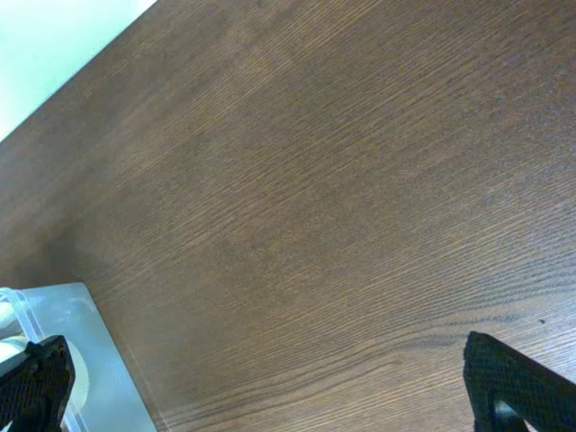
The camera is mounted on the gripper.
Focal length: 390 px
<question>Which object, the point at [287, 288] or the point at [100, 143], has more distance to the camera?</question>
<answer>point at [100, 143]</answer>
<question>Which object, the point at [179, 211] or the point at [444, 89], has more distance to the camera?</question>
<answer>point at [179, 211]</answer>
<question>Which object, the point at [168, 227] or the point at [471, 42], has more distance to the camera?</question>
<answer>point at [168, 227]</answer>
